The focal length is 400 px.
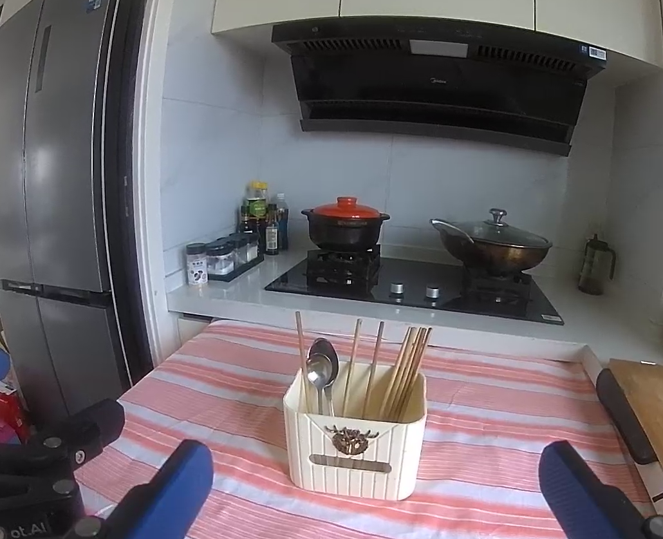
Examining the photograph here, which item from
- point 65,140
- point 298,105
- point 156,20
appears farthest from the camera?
point 298,105

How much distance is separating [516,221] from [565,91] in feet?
1.632

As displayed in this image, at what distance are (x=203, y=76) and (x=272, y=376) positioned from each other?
34.22 inches

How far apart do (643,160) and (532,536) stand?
107.0 centimetres

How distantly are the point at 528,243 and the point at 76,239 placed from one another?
124.9cm

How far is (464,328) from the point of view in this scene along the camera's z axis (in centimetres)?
80.8

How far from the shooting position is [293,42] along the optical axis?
991 mm

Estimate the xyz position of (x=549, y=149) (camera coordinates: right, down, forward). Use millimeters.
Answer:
(684, -411, 1100)

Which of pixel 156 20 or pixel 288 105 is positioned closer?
pixel 156 20

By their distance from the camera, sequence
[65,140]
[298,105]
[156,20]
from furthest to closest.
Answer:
1. [298,105]
2. [65,140]
3. [156,20]

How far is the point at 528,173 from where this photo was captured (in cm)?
121.5

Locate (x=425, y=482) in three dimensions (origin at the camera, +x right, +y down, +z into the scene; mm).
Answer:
(119, 275, 450)

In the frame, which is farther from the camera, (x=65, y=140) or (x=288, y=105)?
(x=288, y=105)

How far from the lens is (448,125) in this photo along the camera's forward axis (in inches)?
46.00

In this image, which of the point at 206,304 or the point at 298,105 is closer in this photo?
the point at 206,304

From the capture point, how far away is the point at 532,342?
30.10 inches

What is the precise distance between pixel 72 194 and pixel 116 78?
1.169 ft

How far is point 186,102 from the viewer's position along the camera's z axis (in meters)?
0.972

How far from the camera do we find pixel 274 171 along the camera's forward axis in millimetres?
1451

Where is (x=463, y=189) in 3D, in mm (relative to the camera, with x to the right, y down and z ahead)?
(444, -286, 1292)

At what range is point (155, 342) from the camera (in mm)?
970

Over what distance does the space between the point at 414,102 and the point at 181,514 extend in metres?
1.234

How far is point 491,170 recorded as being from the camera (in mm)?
1250
